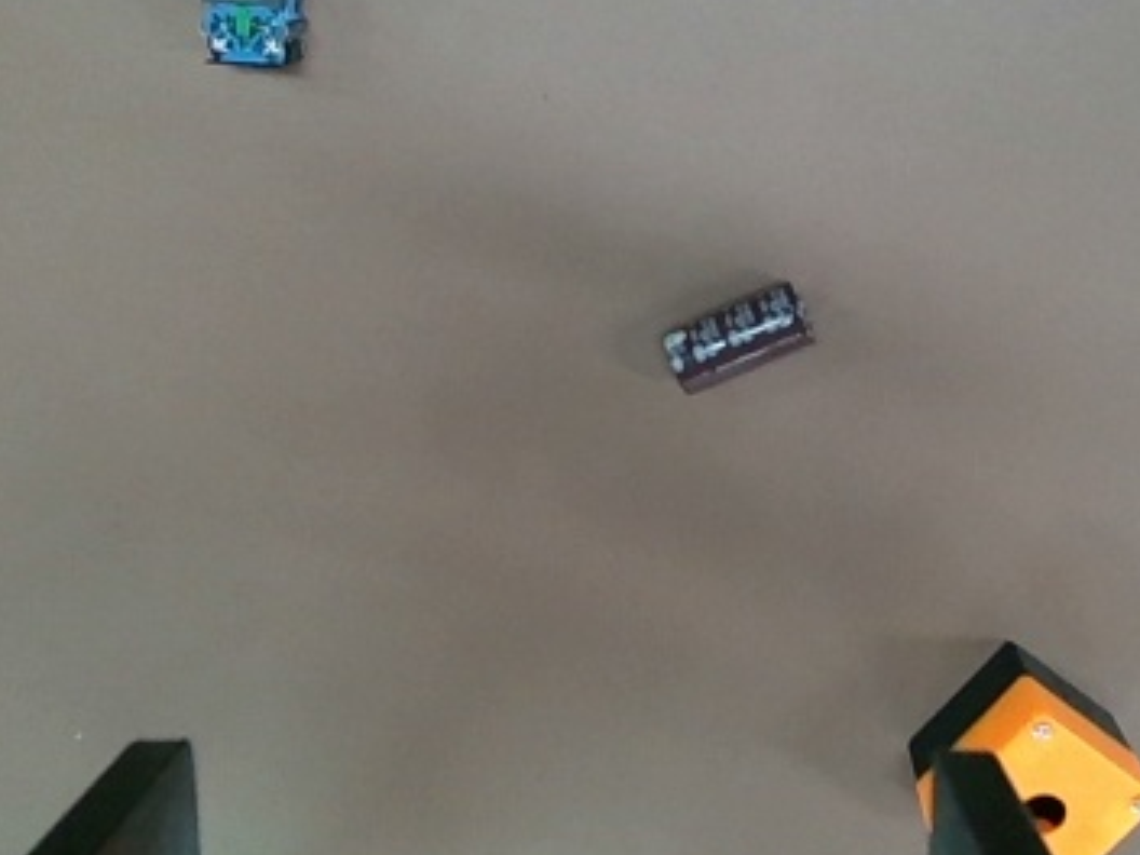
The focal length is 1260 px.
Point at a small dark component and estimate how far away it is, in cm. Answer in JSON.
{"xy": [756, 328], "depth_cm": 54.0}
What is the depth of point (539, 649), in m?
0.61
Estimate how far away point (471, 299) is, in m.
0.57
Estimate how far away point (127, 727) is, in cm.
63.6
